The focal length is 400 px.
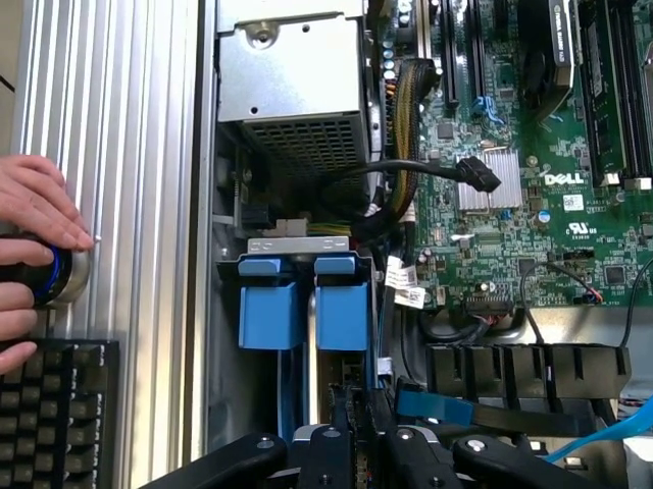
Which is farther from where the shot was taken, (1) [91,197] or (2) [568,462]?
(1) [91,197]

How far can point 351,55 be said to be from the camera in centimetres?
17.2

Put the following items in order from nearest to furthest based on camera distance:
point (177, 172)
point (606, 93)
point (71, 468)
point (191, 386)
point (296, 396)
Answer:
point (191, 386) → point (296, 396) → point (606, 93) → point (71, 468) → point (177, 172)

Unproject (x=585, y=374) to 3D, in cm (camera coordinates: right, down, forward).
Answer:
(13.6, 6.6, 20.8)

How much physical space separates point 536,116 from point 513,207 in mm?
64

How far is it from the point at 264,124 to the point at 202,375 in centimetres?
11.0

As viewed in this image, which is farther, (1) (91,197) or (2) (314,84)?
(1) (91,197)

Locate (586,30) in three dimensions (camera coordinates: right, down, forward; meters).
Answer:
(0.194, -0.164, 0.296)

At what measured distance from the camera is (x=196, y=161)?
0.17 metres

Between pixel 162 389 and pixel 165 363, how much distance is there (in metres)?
0.02

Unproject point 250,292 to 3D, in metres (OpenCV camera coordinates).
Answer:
(-0.032, 0.019, 0.173)

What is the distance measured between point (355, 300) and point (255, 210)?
0.07 meters

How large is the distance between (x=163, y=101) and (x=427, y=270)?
289mm

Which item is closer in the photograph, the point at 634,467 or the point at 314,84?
the point at 314,84

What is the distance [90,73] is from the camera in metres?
0.40

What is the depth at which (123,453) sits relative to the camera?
334 mm

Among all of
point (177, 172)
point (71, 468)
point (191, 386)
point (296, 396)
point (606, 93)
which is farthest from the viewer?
point (177, 172)

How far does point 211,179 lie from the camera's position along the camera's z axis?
173 mm

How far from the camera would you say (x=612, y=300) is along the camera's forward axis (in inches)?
11.03

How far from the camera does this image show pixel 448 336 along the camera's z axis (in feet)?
0.92

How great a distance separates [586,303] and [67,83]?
1.632 feet

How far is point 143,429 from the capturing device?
1.100ft

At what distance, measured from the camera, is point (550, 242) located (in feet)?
0.95
